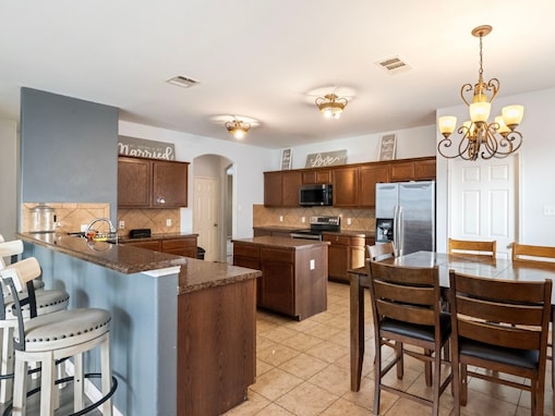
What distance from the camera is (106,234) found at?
378 centimetres

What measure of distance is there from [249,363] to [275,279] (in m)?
1.70

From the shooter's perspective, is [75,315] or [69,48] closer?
[75,315]

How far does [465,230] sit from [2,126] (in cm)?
672

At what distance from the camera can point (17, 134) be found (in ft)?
18.3

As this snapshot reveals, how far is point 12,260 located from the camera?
3869 mm

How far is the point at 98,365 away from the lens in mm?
2396

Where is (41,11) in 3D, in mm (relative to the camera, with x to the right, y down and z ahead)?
(-1563, -1316, 2356)

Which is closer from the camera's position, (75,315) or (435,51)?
(75,315)

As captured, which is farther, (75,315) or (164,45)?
(164,45)

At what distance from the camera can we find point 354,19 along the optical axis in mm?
2238

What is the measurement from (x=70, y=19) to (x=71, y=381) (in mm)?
2597

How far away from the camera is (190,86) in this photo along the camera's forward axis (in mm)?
3669

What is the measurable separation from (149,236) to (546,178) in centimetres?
525

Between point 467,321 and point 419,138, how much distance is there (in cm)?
417

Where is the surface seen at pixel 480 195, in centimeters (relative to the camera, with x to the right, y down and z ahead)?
(250, -15, 386)

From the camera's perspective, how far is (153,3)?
2.19 metres

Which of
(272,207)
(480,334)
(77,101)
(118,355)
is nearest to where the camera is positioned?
(480,334)

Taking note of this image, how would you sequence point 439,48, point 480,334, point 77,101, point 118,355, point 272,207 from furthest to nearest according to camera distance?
point 272,207
point 77,101
point 439,48
point 118,355
point 480,334

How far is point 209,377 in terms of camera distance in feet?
6.66

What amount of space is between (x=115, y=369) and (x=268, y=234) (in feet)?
15.5

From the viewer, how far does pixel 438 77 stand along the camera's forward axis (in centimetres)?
316

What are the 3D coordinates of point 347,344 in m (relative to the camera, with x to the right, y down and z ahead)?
(0.68, 1.31, 3.12)
